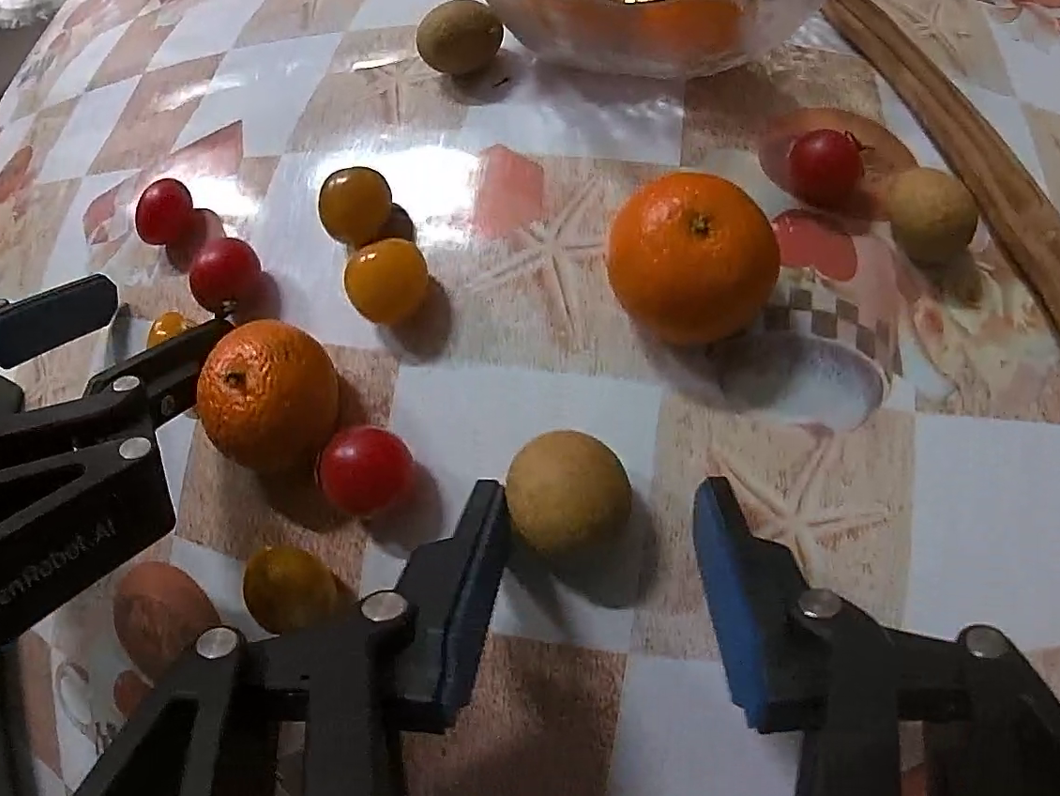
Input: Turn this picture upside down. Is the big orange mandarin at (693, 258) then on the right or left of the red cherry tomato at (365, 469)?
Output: left
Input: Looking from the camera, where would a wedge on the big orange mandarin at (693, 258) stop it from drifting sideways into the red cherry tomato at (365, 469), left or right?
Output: left
